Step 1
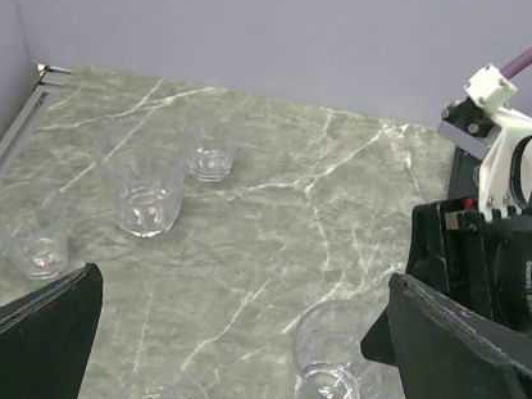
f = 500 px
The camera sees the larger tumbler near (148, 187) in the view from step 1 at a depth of 52.9 centimeters.
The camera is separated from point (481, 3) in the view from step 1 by 55.8 centimeters.
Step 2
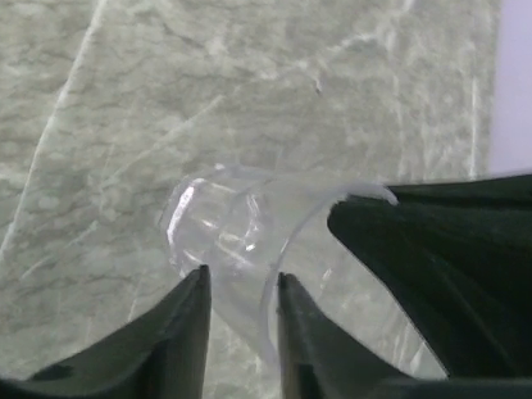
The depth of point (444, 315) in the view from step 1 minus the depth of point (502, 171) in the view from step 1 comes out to -16.9 centimeters.
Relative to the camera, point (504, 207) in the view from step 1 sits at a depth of 27.7 centimeters.
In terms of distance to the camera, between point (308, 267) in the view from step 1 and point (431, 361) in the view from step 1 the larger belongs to point (308, 267) in the view from step 1.
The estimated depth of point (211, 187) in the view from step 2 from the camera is 30.5 centimeters.
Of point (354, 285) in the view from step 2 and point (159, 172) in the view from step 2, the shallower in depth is point (159, 172) in the view from step 2.
